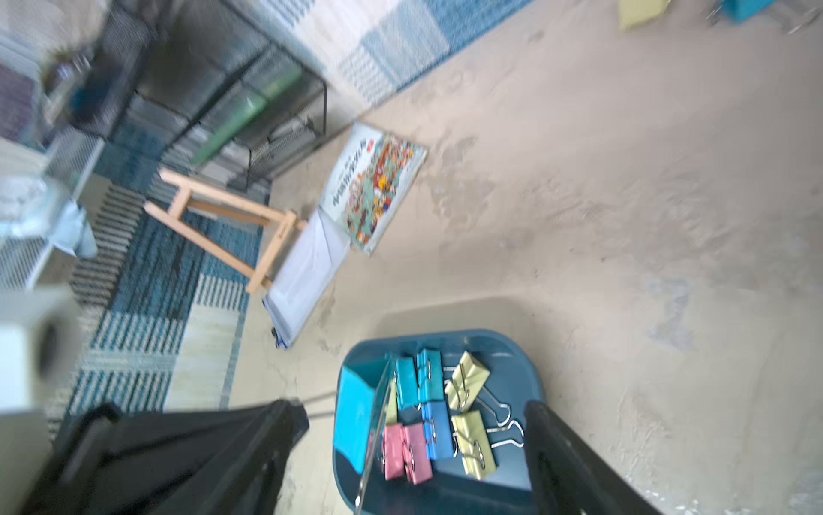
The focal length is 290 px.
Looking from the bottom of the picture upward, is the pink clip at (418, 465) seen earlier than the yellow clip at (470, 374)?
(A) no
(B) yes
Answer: (B) yes
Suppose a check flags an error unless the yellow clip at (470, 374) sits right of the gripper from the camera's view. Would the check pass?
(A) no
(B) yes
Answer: (B) yes
